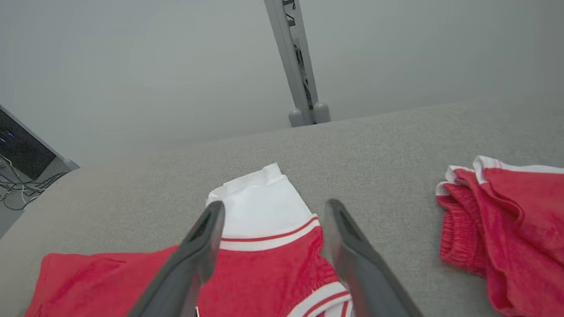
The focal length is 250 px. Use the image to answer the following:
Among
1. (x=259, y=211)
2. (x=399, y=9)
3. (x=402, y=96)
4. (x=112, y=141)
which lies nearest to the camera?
(x=259, y=211)

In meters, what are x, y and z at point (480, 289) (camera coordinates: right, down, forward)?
(0.158, 0.104, 0.187)

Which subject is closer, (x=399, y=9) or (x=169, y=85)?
(x=399, y=9)

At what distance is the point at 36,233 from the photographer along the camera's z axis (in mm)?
421

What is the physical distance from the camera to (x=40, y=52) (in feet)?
2.199

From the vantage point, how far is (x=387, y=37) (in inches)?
22.41

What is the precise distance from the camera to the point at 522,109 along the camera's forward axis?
33.4 cm

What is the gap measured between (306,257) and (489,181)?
163 mm

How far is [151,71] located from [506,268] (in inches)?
30.83

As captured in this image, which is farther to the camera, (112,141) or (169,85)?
(112,141)

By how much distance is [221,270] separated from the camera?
24.5 centimetres

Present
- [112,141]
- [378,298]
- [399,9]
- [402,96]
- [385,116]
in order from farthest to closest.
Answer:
[112,141] → [402,96] → [399,9] → [385,116] → [378,298]

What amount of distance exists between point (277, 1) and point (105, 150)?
796 mm

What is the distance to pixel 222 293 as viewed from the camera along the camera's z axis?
0.229m

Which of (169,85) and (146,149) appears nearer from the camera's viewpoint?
(169,85)

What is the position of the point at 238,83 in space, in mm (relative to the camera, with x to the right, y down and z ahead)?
(-117, -196, 678)

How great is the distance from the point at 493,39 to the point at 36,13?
3.438 feet

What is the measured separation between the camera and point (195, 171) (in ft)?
1.342

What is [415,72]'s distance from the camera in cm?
61.0

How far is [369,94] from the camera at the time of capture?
2.178 feet

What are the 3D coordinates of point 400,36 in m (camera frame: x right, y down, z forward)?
(0.253, -0.259, 0.566)

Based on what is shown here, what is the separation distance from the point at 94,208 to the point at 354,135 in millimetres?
459

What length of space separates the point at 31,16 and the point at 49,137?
0.475 meters
